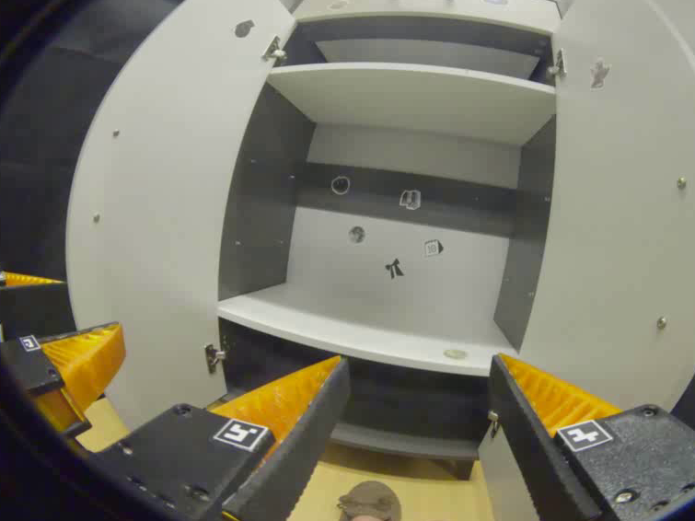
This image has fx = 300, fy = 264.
From the viewpoint of this shot, is the surface at column 327, row 125 under 1.6 metres away? Reply YES or NO.
YES
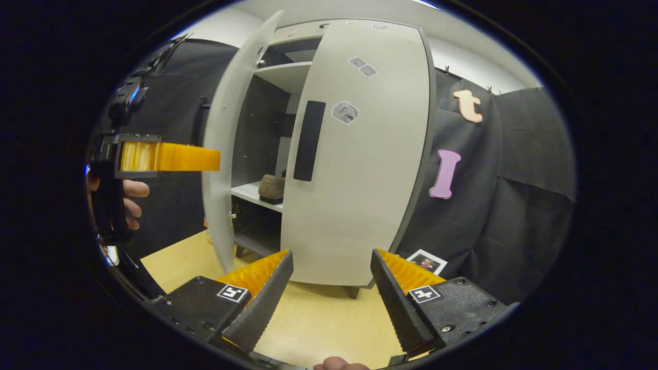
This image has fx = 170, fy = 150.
From the viewpoint of this shot, is the surface at column 252, row 94 under 0.2 metres away? Reply YES or NO.
NO
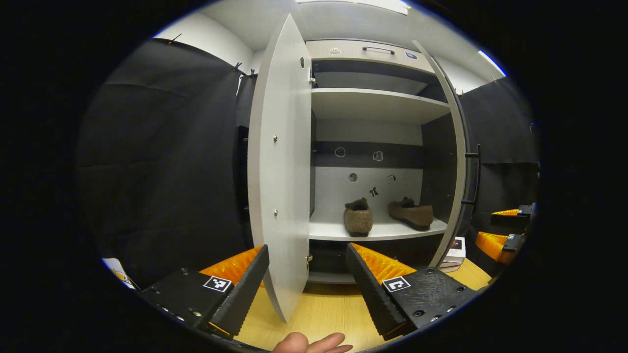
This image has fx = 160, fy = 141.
From the viewpoint of this shot, is the surface at column 284, row 113 under 0.35 metres away? Reply YES or NO.
YES
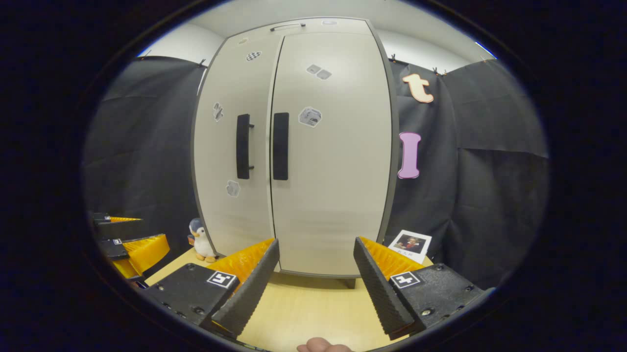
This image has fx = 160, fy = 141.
From the viewpoint of this shot, is the surface at column 347, row 133 under 0.4 metres away? Reply YES or NO.
YES
